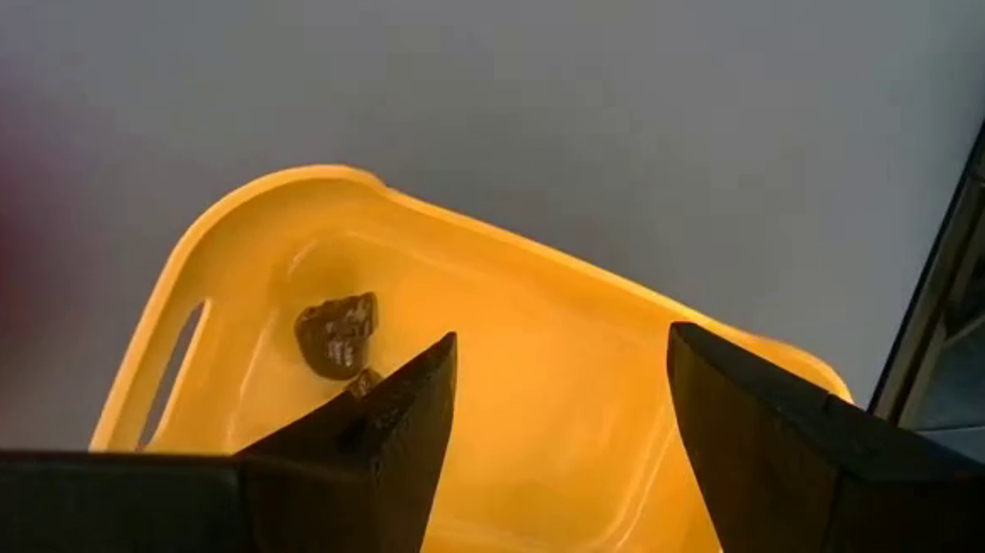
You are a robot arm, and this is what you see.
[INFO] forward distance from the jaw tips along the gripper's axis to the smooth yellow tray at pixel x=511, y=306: 0.05 m
